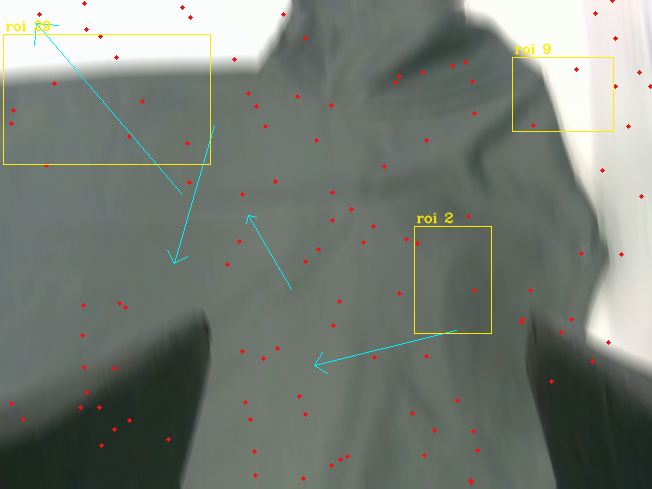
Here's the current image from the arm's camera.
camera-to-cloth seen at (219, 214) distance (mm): 367
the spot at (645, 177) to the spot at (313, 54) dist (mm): 232
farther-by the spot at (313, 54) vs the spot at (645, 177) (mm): 87
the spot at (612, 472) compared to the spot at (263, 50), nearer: spot at (612, 472)
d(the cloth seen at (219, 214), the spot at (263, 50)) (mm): 128
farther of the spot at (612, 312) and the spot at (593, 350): spot at (612, 312)
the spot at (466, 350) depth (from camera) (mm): 296
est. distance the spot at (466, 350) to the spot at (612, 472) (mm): 208
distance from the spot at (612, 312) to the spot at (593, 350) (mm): 202
